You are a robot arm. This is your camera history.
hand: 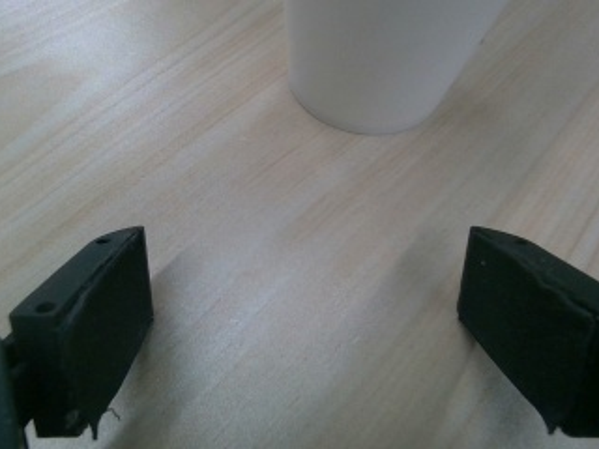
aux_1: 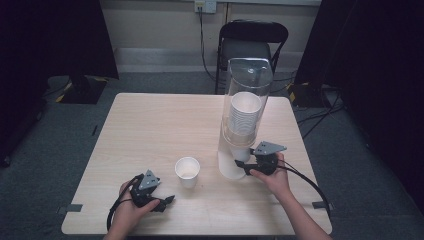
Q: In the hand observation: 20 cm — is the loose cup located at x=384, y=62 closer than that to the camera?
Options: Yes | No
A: Yes
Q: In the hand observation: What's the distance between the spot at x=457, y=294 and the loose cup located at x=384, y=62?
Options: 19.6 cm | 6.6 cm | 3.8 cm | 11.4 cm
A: 6.6 cm
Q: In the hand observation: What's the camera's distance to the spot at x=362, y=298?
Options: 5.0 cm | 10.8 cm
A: 10.8 cm
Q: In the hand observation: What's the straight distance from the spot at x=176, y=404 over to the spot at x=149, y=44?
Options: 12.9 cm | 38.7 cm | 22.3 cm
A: 12.9 cm
